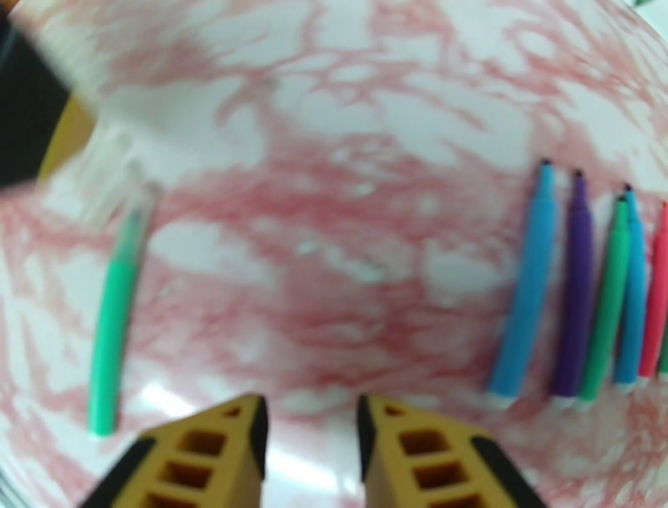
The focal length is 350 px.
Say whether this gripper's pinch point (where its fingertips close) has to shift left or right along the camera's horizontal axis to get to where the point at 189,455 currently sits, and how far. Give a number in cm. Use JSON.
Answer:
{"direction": "left", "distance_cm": 2.8}

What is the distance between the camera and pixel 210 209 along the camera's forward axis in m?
0.16

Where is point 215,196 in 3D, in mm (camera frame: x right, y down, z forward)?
(-46, -21, 158)

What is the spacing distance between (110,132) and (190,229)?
85 mm

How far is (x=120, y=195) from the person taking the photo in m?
0.16

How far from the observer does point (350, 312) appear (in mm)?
145

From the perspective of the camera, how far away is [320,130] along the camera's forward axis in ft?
0.53

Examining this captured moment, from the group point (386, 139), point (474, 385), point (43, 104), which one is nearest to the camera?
point (43, 104)

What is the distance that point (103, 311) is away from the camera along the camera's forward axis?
13.8 cm

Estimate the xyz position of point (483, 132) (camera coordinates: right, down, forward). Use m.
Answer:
(0.086, -0.055, 0.157)

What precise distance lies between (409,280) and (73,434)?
8.16 inches

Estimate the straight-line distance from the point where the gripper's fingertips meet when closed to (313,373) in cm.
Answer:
5.2

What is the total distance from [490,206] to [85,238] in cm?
20.9

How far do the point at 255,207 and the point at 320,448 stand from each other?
0.371 feet

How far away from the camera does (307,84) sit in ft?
0.55

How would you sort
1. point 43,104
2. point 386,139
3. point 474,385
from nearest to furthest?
1. point 43,104
2. point 474,385
3. point 386,139

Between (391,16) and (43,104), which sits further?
(391,16)

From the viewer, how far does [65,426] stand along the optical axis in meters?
0.14

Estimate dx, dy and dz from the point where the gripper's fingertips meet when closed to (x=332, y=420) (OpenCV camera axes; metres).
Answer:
(0.005, 0.029, 0.047)

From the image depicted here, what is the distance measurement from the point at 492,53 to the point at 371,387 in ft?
0.64

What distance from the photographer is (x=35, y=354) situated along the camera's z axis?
14.9 centimetres

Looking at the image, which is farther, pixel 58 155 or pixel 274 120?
pixel 274 120

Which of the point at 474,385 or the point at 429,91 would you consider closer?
the point at 474,385

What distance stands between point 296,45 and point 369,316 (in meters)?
0.15

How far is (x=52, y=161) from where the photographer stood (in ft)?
0.29

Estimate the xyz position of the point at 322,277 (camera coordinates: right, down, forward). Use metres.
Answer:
(0.003, 0.016, 0.149)

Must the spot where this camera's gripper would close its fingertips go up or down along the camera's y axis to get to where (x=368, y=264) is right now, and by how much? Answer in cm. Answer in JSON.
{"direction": "up", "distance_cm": 3.9}
